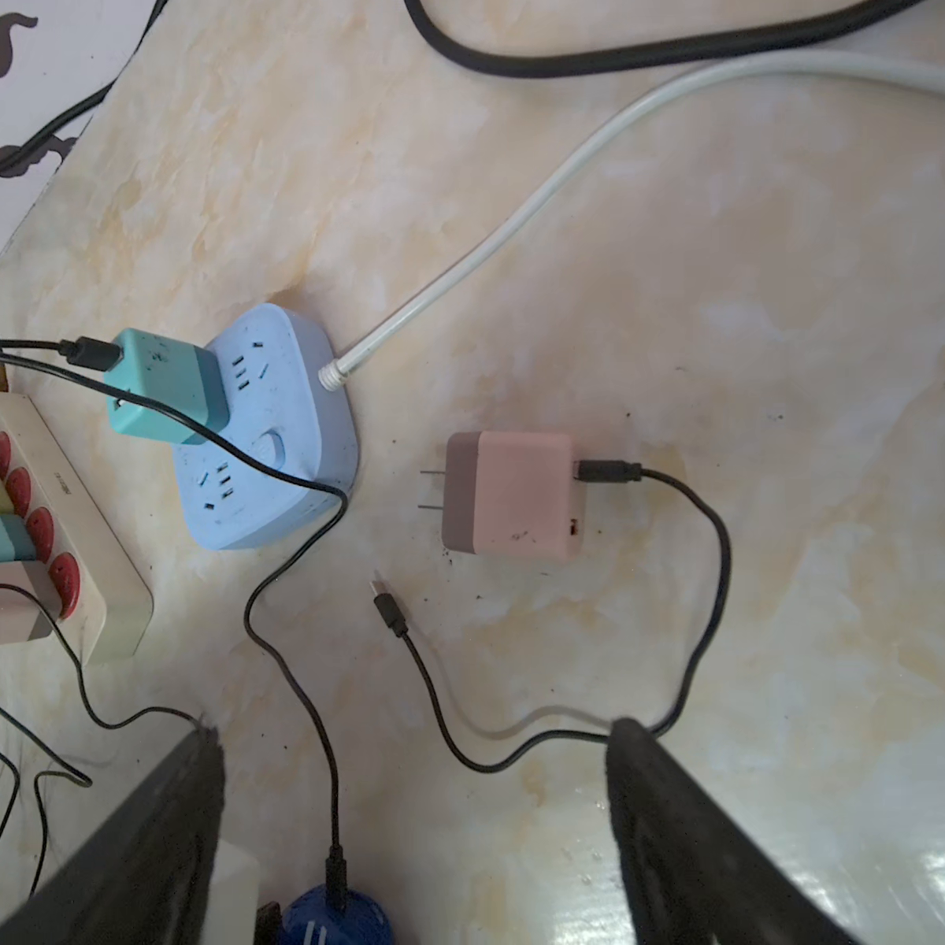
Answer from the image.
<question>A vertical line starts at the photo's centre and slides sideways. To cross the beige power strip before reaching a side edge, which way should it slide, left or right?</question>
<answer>Left</answer>
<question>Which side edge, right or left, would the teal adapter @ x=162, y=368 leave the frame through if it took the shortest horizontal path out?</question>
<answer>Left</answer>
